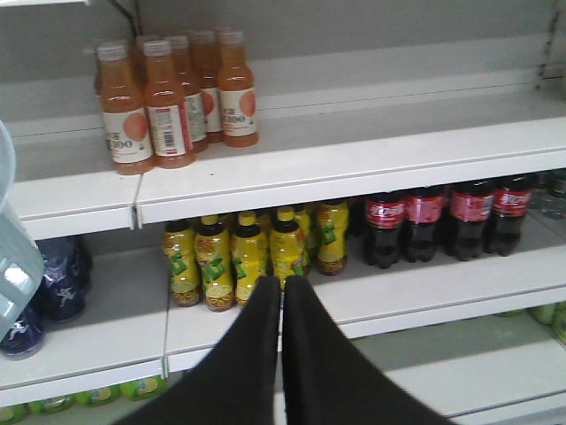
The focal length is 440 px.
(1) So how far away from us is pixel [396, 19] in this picture, in inches? Format: JSON
Solution: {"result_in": 36.3}
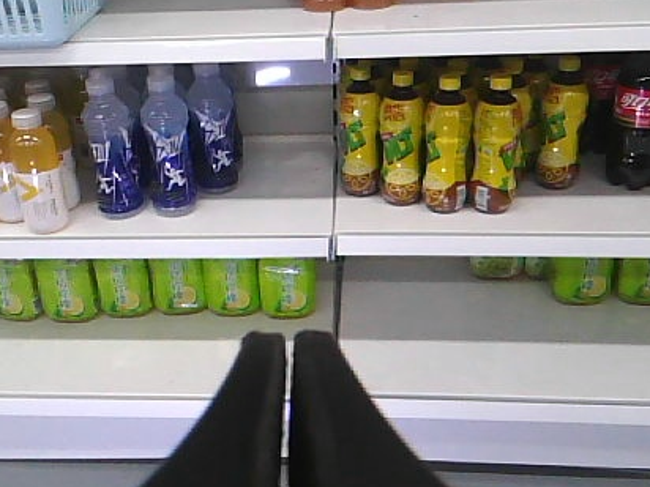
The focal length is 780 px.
(2) So how far away from us is pixel [70, 229] in this picture, in inches? Format: JSON
Solution: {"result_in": 46.3}
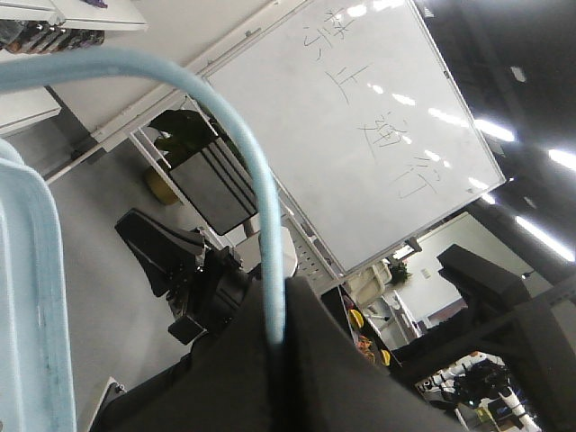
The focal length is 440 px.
(3) So how far away from us is pixel [377, 157] in this picture, in inches? Format: JSON
Solution: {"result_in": 82.1}
